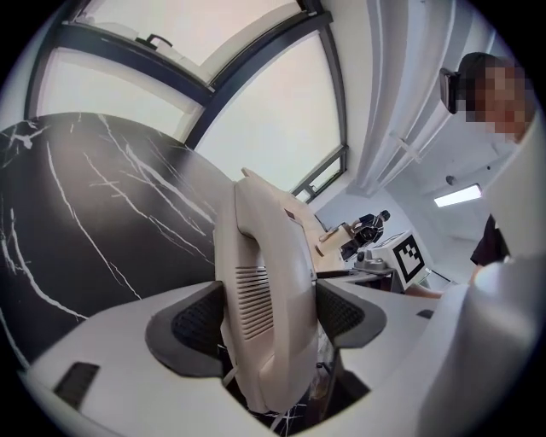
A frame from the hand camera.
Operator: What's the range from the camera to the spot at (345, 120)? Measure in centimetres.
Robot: 115.3 centimetres, roughly.
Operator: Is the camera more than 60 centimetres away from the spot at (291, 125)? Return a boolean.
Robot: True
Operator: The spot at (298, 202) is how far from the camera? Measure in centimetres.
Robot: Estimated at 113.7 centimetres.
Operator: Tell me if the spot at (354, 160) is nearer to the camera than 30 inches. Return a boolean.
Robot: False
